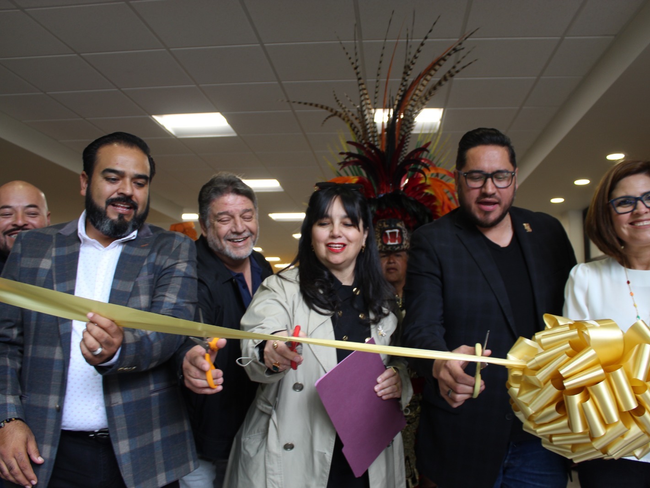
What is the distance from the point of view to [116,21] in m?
3.84

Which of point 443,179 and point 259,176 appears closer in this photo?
point 443,179

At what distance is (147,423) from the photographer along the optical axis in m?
1.42

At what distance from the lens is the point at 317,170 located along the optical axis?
7505mm

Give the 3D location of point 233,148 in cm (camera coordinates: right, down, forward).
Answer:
(-122, -128, 655)

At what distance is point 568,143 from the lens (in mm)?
5404

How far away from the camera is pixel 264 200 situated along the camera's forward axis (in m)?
9.21

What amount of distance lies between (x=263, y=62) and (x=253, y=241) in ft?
8.58

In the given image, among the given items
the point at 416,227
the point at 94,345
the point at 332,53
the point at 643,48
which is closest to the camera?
the point at 94,345

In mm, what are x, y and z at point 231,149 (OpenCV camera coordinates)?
(-1261, -1277, 6591)

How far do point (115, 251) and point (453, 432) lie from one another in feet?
4.01

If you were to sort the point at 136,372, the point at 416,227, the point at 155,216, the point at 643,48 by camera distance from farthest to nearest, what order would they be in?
the point at 155,216, the point at 643,48, the point at 416,227, the point at 136,372

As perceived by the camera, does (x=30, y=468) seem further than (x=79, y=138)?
No

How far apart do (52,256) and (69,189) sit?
722 cm

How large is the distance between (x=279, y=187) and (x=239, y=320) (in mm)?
6446

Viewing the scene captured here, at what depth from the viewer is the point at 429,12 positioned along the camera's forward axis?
12.0ft

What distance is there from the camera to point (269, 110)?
17.6ft

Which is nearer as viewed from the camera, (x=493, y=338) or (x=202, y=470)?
(x=493, y=338)

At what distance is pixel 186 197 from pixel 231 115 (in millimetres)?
4015

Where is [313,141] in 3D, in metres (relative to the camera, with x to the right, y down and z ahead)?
(-0.15, -1.32, 6.27)

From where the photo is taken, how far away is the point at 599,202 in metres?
1.52

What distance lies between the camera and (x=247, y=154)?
22.3 feet

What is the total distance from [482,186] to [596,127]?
404 cm
